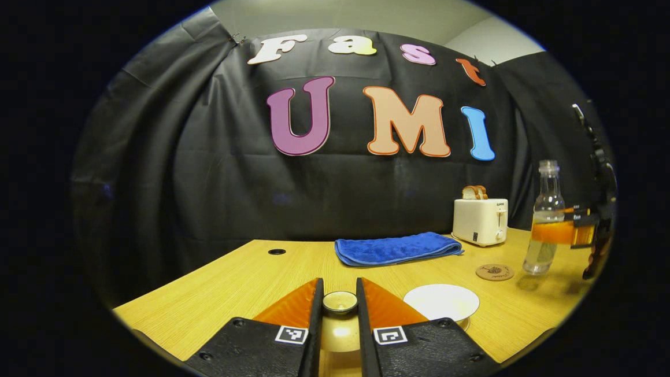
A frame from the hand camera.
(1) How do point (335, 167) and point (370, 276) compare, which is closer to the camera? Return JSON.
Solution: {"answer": "point (370, 276)"}
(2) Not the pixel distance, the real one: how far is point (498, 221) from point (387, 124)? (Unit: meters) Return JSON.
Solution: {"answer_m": 0.535}
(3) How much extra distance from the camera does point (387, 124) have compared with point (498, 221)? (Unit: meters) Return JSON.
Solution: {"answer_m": 0.244}
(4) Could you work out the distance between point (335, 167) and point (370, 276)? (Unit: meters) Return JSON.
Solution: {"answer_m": 0.424}
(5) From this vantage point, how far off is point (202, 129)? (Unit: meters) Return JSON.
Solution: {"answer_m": 0.549}
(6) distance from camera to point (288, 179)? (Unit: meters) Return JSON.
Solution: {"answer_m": 0.642}
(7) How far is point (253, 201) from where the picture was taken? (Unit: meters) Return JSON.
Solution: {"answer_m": 0.636}
